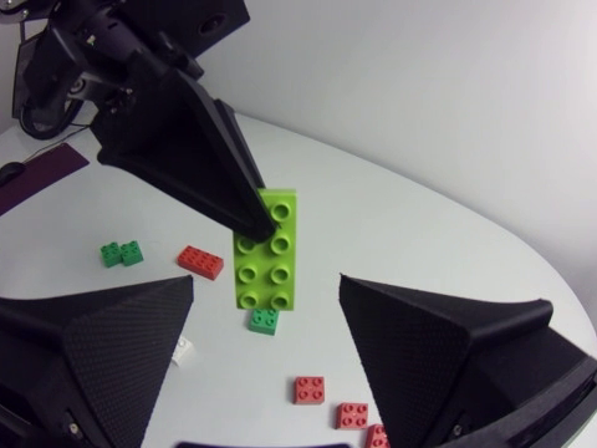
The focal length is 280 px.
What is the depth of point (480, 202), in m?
0.594
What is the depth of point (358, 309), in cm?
9.5
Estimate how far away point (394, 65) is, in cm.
57.9
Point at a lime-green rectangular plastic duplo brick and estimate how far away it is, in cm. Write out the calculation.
Position in the image: (270, 269)
Edge pixels: (234, 248), (296, 249)
Size in pixels = √((296 - 234)² + (249 - 248)²) = 62 px
Physical size ≈ 3.0 cm
Depth = focal length × physical size / size in pixels = 280 × 3.0 / 62 = 13.5 cm
